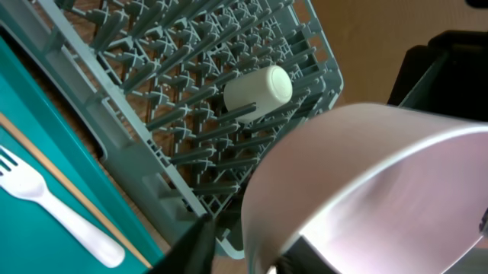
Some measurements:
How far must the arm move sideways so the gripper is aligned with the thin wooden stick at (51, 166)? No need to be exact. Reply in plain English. Best guess: 19 cm left.
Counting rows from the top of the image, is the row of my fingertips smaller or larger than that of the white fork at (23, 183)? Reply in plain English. The row number is larger for the fingertips.
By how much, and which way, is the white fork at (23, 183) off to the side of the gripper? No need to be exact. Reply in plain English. Estimate: 20 cm left.
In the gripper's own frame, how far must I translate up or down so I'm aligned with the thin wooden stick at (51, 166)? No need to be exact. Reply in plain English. The gripper should go 6 cm down.
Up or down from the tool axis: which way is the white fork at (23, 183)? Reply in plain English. Move the gripper down.
